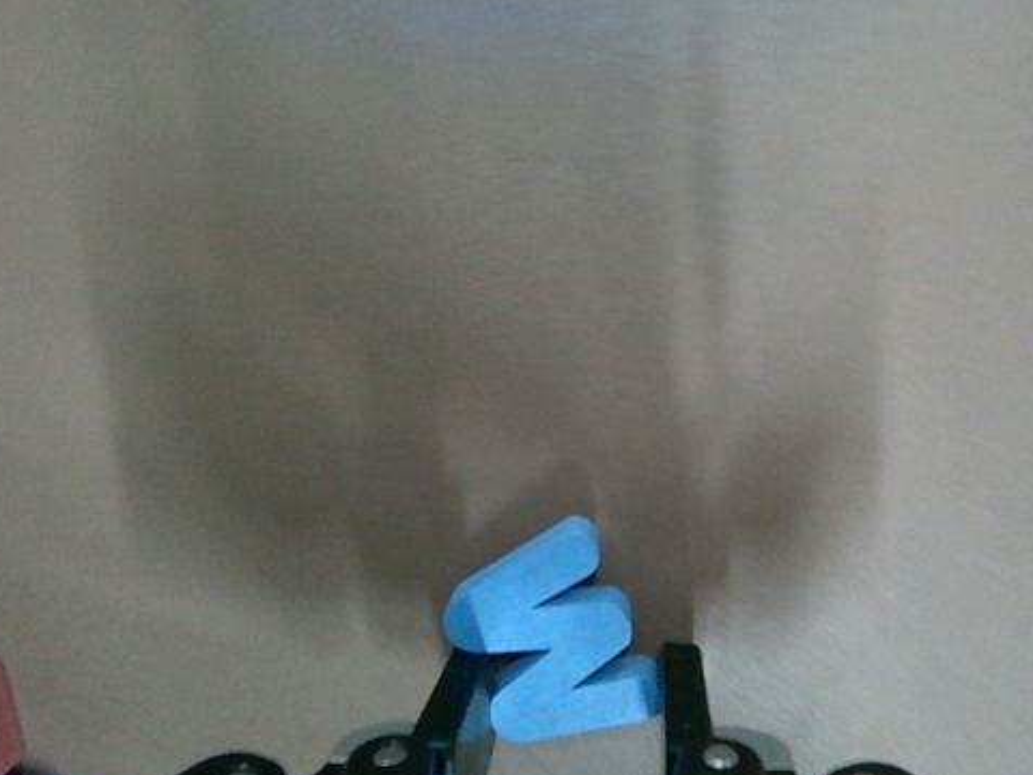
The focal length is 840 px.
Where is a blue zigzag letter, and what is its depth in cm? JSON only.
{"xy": [524, 603], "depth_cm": 14.2}
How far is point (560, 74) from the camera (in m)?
0.138
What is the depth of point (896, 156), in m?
0.140
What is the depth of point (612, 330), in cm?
14.7
